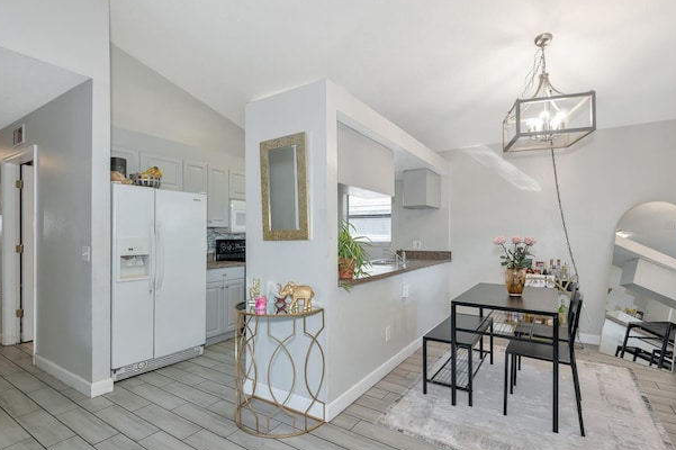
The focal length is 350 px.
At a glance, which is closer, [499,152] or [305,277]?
[305,277]

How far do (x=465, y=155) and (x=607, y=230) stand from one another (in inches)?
73.9

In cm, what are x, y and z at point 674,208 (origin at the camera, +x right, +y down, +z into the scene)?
(338, -16, 344)

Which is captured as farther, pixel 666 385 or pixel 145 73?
pixel 145 73

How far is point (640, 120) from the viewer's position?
12.2 ft

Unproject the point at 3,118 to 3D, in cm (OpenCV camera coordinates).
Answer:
(-355, -113, 380)

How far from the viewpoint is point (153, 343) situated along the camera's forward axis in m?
3.25

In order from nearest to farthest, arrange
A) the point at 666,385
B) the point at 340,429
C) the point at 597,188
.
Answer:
1. the point at 340,429
2. the point at 666,385
3. the point at 597,188

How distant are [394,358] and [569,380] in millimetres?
1488

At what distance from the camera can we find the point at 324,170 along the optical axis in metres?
2.40

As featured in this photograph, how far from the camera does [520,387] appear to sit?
2845 mm

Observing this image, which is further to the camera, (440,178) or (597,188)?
(440,178)

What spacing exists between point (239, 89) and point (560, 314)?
461 centimetres

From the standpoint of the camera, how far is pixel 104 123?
2911 mm

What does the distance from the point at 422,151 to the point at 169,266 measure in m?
2.95

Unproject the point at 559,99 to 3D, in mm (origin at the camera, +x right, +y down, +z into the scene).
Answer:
(1370, -775, 2131)

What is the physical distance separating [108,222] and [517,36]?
3.67 metres

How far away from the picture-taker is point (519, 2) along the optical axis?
8.20ft

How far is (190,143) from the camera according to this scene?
4.51m

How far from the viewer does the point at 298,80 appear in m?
3.83

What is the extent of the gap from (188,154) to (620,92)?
4.78m

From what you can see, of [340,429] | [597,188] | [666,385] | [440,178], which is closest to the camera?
[340,429]

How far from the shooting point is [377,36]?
3052 millimetres
